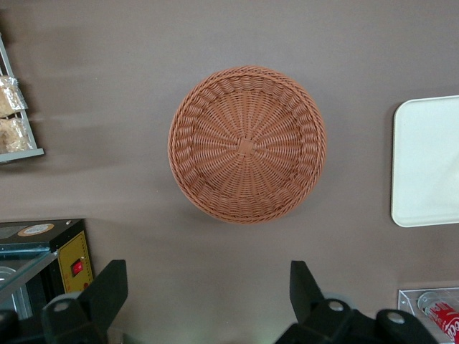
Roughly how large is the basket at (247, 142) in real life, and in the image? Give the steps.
Physical span ≈ 28.8 cm
Opposite edges: (169, 157), (324, 132)
Span in the image = √((324 − 169)² + (157 − 132)²) = 157 px
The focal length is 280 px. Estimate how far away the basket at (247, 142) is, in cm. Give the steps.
Depth = focal length × physical span / span in the image = 280 × 28.8 / 157 = 51.4 cm
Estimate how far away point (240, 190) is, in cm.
57.5
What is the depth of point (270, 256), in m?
0.620
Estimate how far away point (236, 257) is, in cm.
62.2
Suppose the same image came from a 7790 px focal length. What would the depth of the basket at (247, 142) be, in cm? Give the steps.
Depth = focal length × physical span / span in the image = 7790 × 28.8 / 157 = 1429.0 cm
